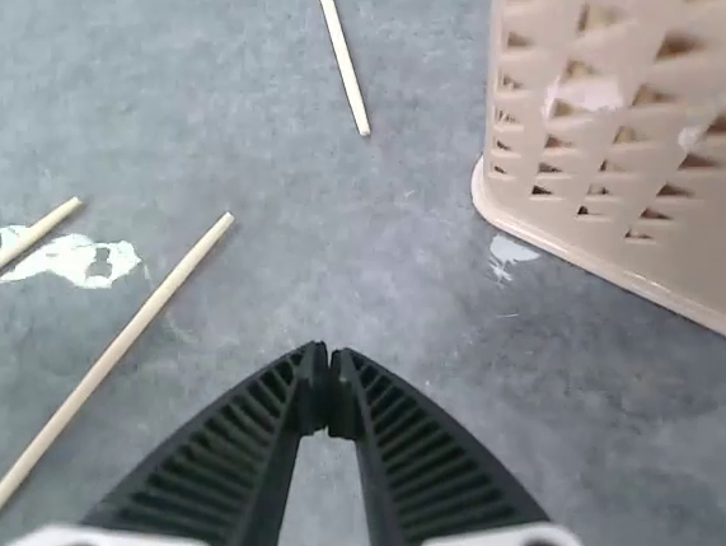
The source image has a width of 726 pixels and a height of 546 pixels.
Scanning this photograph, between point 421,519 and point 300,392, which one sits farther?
point 300,392

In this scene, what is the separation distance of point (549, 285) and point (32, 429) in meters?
0.202

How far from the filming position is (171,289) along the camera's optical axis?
0.229m

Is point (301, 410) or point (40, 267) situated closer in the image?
point (301, 410)

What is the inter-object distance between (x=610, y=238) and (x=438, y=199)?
0.066m

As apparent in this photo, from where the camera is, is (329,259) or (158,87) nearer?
(329,259)

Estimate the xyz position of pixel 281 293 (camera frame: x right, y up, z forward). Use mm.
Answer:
(-32, -8, 223)

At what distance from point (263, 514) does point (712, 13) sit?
0.109 metres

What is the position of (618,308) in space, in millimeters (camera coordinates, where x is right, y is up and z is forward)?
(89, -12, 203)

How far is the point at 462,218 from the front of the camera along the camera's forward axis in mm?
221

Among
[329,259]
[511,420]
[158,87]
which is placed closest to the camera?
[511,420]

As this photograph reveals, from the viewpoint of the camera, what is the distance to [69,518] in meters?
0.210

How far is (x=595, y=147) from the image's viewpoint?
14.6 centimetres

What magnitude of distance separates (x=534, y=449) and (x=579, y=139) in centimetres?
10.3

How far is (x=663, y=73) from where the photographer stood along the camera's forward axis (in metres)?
0.113

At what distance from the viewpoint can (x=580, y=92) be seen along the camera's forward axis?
13.1 centimetres

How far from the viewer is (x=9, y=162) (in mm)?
261

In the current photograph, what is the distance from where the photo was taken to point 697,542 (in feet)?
0.585

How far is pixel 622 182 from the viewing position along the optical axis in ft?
0.504

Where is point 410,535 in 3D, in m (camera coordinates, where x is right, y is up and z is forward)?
(0.006, -0.036, 0.080)

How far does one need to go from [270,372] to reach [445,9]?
0.647ft

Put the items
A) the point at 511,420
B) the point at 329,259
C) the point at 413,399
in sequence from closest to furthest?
1. the point at 413,399
2. the point at 511,420
3. the point at 329,259

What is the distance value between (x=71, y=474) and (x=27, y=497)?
0.061 feet
